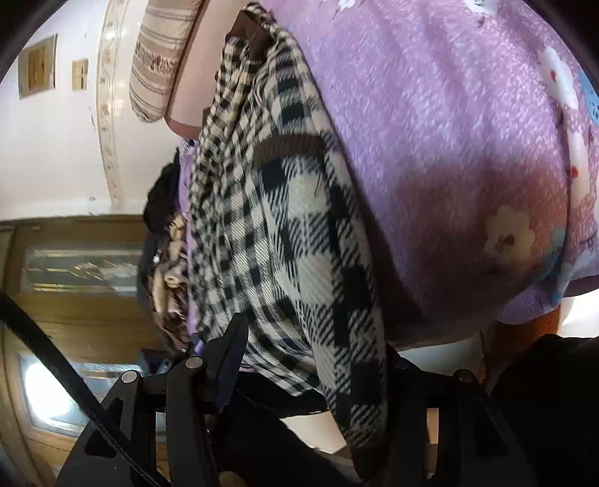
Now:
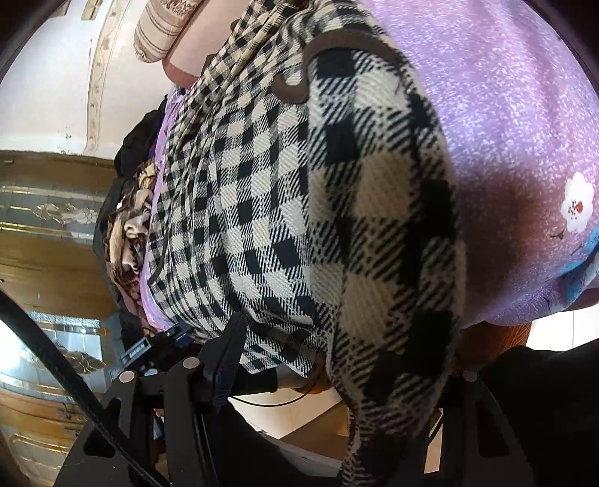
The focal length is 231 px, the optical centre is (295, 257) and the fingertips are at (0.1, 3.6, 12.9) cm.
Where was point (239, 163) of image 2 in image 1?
[245, 234]
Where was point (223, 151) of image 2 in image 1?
[231, 223]
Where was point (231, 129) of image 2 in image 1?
[233, 202]
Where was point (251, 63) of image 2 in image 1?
[238, 125]
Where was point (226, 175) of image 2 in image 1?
[237, 245]
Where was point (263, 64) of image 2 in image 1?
[247, 128]
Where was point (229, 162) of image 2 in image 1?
[237, 234]
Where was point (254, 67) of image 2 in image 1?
[241, 130]
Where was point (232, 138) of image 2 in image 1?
[236, 210]
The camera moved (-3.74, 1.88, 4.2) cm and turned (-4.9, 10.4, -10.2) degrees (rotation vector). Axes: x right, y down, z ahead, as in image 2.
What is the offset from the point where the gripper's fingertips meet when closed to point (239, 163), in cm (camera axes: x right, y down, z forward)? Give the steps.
In image 1: (245, 234)
Lens distortion: too large to triangulate
Depth by eye: about 14.1 cm
Right of the camera: about -3.7 cm
Down from the camera: about -6.3 cm
Offset = (right, down, depth) - fingertips = (-3.7, -6.3, 14.1) - (0.1, 3.6, 12.9) = (-3.8, -9.9, 1.2) cm
Is that point where the fingertips would close? no
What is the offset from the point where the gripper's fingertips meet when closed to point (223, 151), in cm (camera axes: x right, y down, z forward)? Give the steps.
In image 1: (231, 223)
Lens distortion: too large to triangulate
Depth by eye: about 16.1 cm
Right of the camera: about -5.6 cm
Down from the camera: about -8.4 cm
Offset = (right, down, depth) - fingertips = (-5.6, -8.4, 16.1) - (0.1, 3.6, 12.9) = (-5.7, -12.0, 3.2) cm
Is that point where the fingertips would close? no
